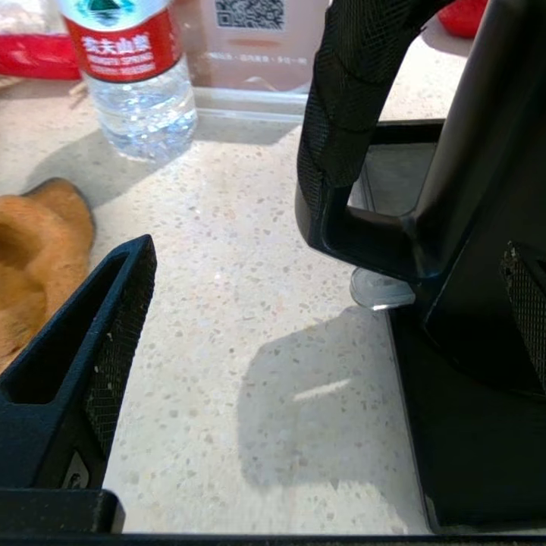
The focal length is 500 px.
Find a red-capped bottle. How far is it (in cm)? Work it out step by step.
Pixel: (136, 76)
Endpoints: (88, 87), (186, 61)
Size in pixels = √((186 - 88)² + (87 - 61)²) = 101 px
Physical size ≈ 6.0 cm
Distance from the camera = focal length · physical size / size in pixels = 500 · 6.0 / 101 = 29.7 cm
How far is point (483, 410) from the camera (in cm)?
22.8
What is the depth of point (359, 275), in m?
0.243
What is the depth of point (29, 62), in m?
0.359
